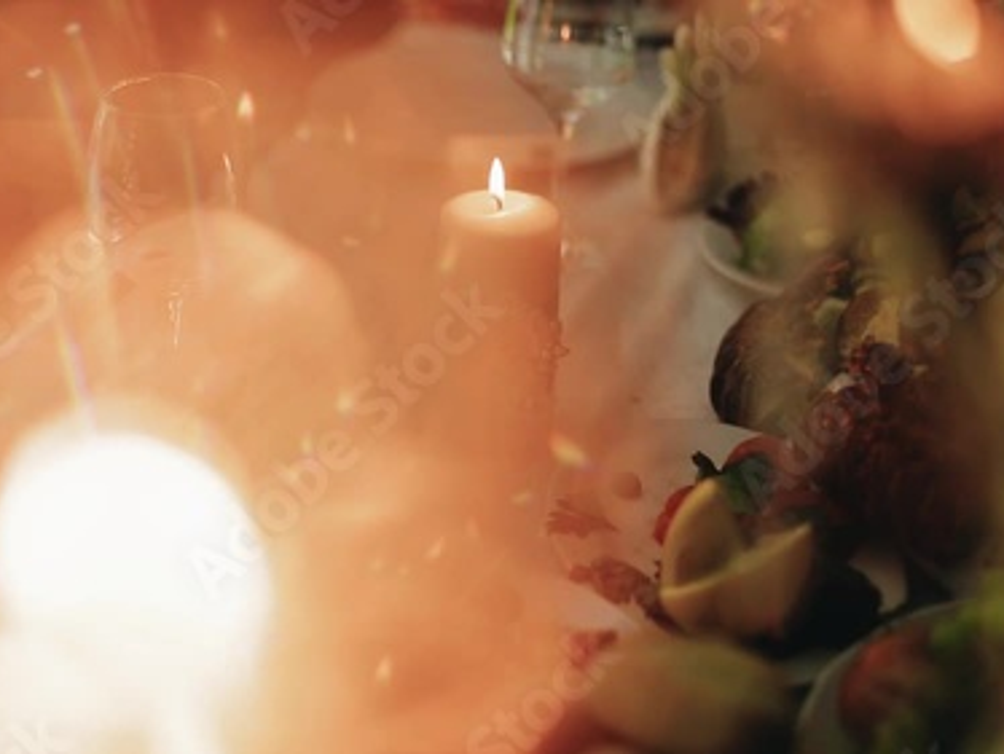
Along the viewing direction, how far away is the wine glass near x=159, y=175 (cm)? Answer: 115.6 centimetres
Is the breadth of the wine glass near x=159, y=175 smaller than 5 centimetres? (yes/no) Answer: no
